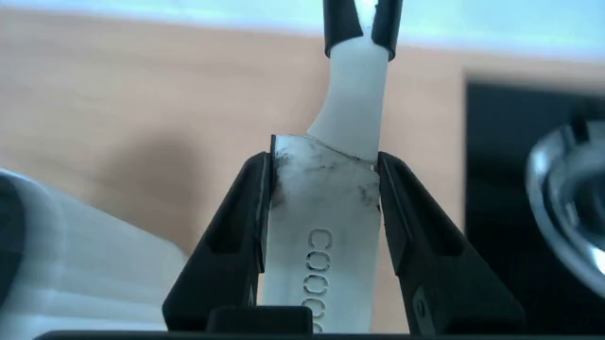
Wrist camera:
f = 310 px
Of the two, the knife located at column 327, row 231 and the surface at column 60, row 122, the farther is the surface at column 60, row 122.
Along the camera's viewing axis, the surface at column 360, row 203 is 11.8 centimetres out.
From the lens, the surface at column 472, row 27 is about 44.9 centimetres away.
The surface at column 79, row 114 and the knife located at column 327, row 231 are 57.4 centimetres apart.
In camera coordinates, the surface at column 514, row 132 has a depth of 40.2 centimetres.
